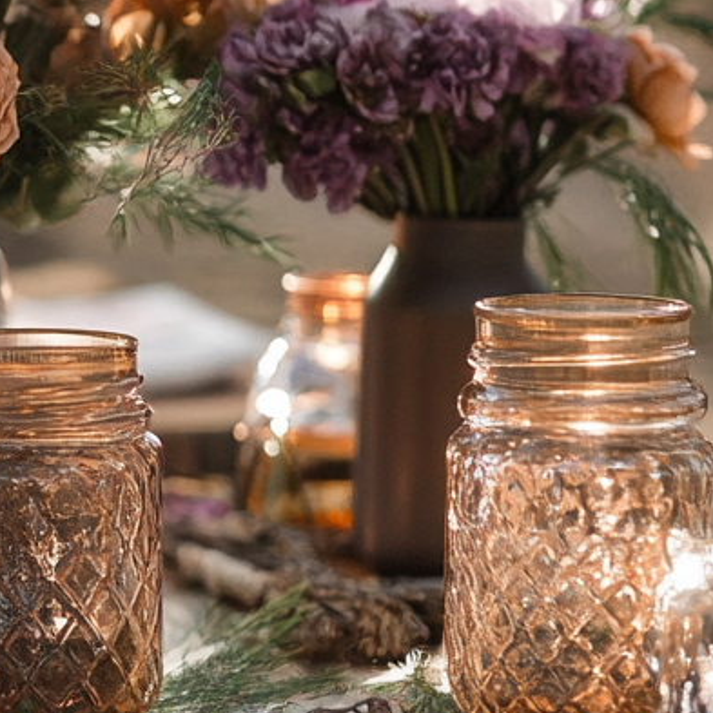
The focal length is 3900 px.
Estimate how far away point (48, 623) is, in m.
1.187
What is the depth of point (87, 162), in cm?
138.9
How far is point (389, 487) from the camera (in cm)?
140.7
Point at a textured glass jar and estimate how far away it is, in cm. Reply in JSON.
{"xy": [570, 507], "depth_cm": 118.1}
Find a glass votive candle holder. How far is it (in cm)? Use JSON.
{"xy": [33, 536], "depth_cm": 118.2}
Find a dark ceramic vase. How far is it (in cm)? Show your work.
Position in the image: (423, 378)
Edges: (381, 574), (456, 222)
Size in the image = √((456 − 381)² + (574 − 222)²) = 360 px
Actual size ≈ 12.9 cm
Distance = focal length × actual size / size in the image = 3900 × 12.9 / 360 = 139.8 cm
